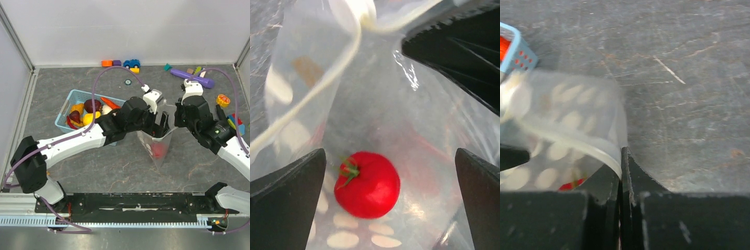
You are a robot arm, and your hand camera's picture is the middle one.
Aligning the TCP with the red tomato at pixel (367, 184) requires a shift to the left.
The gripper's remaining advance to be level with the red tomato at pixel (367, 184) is 3 cm.
